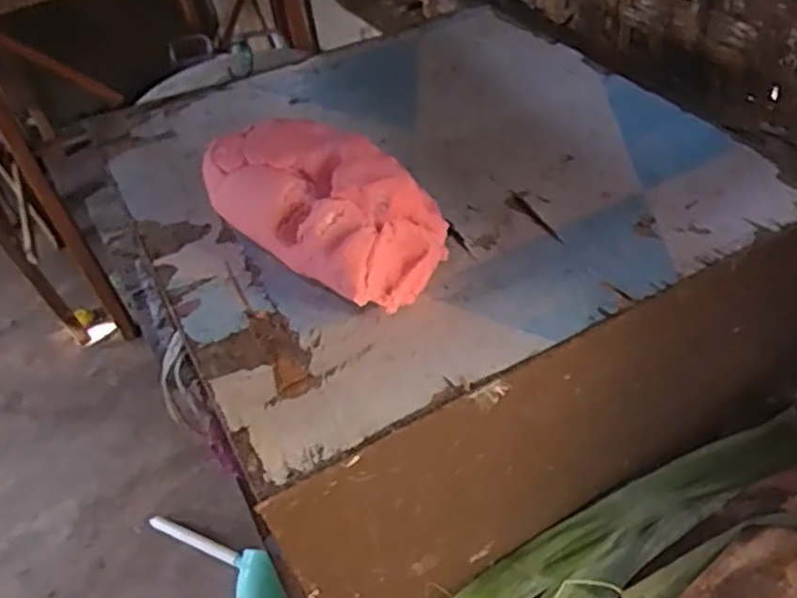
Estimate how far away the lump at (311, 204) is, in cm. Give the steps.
Opposite edges: (213, 140), (423, 290)
Real size ≈ 20.8 cm
Size in the image = √((423 - 213)² + (290 - 140)²) = 258 px
Focal length ≈ 710 px
Depth = focal length · real size / size in the image = 710 · 20.8 / 258 = 57.2 cm
